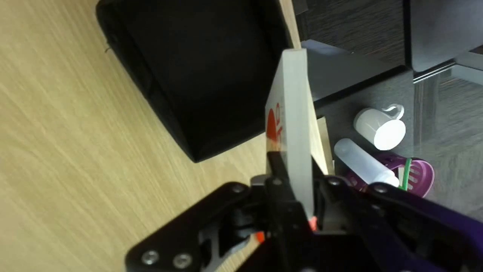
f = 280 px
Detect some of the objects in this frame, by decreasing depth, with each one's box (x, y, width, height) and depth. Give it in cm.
1. purple plastic basket: [346, 152, 89, 45], 70.9 cm
2. white cylindrical bottle: [334, 138, 65, 49], 59.5 cm
3. white mug: [354, 104, 52, 46], 59.4 cm
4. black tray: [96, 0, 195, 162], 30.6 cm

